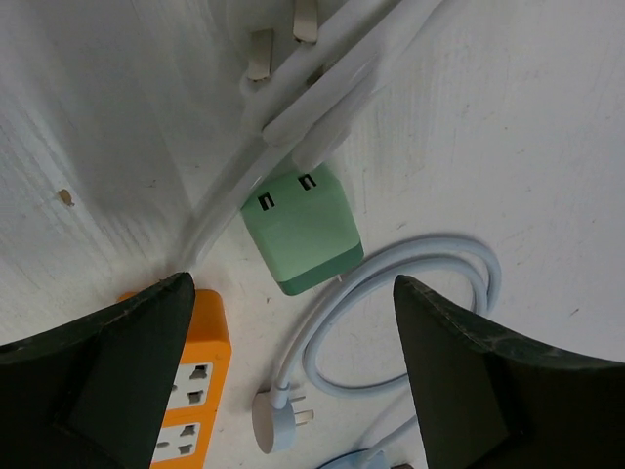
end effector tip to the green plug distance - 24 millimetres
